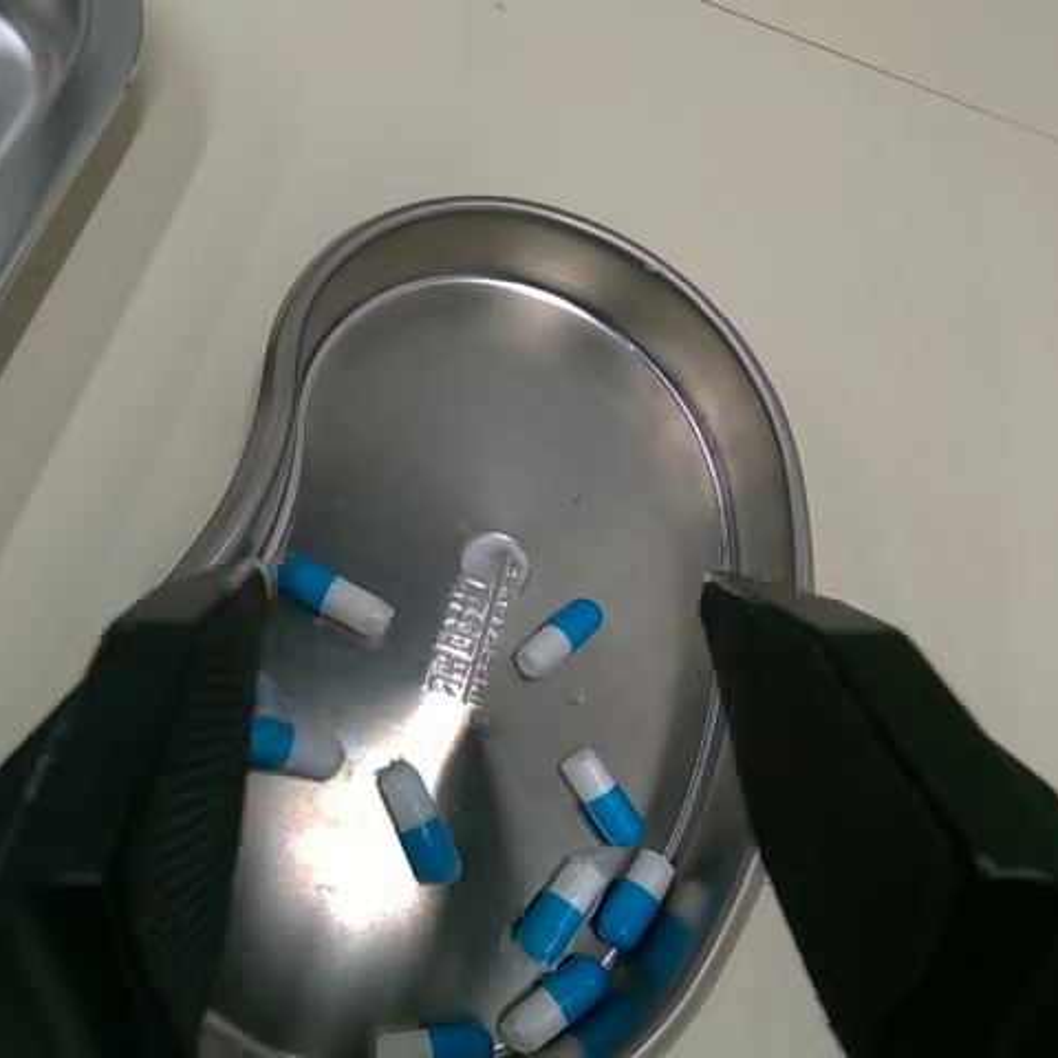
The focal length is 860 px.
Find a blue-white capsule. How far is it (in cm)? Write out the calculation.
Pixel: (602, 794)
Endpoints: (573, 754), (634, 845)
Size in the image = √((634 − 573)² + (845 − 754)²) = 110 px
True size ≈ 2.0 cm
Distance = focal length × true size ÷ size in the image = 860 × 2.0 ÷ 110 = 15.6 cm
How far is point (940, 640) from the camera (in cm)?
18.9
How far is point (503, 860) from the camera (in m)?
0.155
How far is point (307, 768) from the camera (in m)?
0.152
